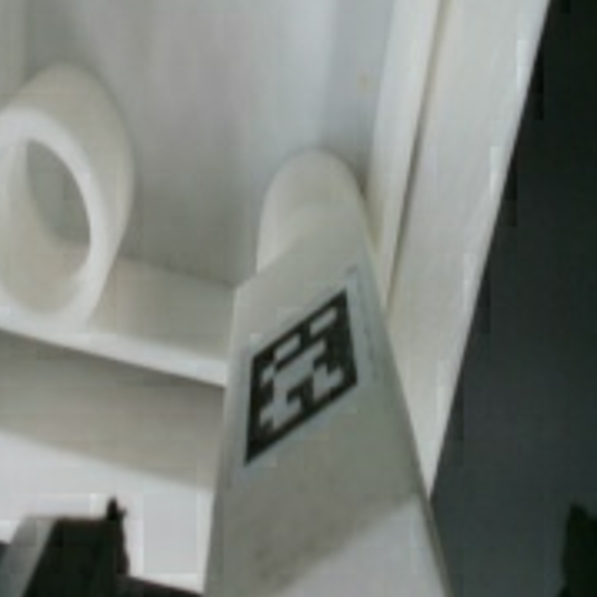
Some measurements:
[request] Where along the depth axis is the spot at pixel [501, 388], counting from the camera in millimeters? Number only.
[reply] 177
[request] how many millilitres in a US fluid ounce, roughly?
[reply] about 29.6 mL
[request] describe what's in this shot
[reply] A close view of white parts, including a long piece with a black-and-white square marker, a round ring-like piece and a shelf-like frame, with a dark area on the right.
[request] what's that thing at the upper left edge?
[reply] It's a thick white ring or short tube with an open center.
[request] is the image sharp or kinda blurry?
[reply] It's fairly soft and blurry, with visible compression blockiness.
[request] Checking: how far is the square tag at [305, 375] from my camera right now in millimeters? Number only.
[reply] 94
